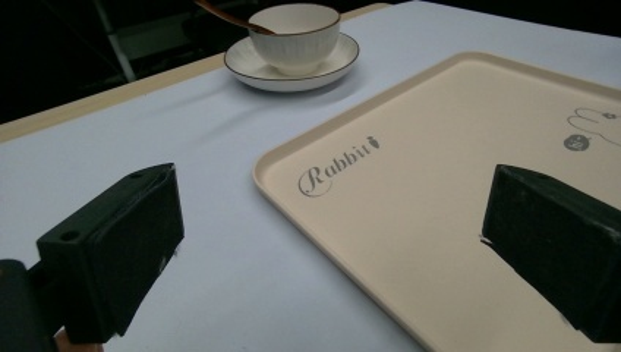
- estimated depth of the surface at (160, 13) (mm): 1499
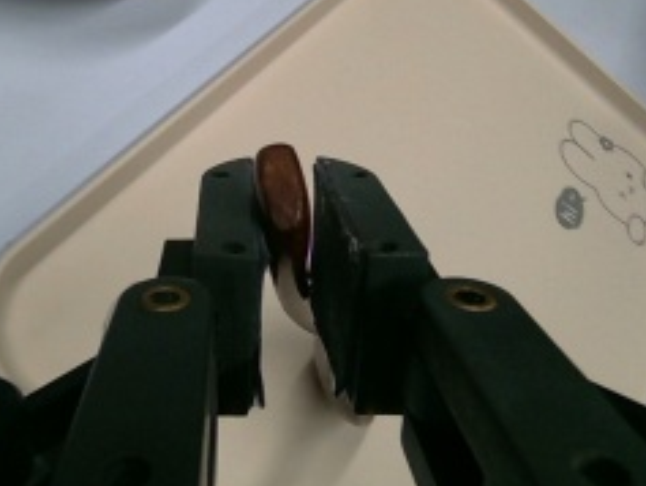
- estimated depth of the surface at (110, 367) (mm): 59
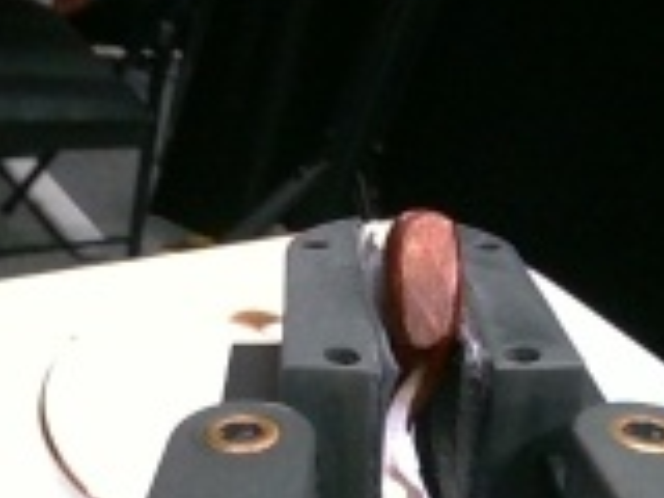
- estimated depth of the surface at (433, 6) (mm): 1401
